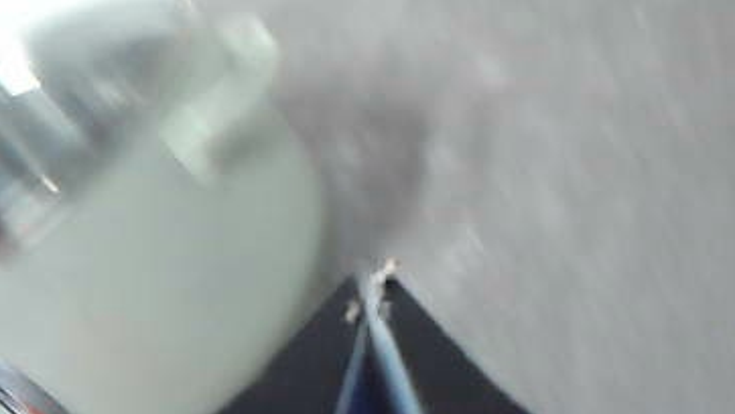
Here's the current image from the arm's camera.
Along the gripper's pointing direction, the blurred pot located at 51,250 lies ahead of the fingertips by 6.5 inches.
Relative to the gripper, the blurred pot located at 51,250 is on the left.
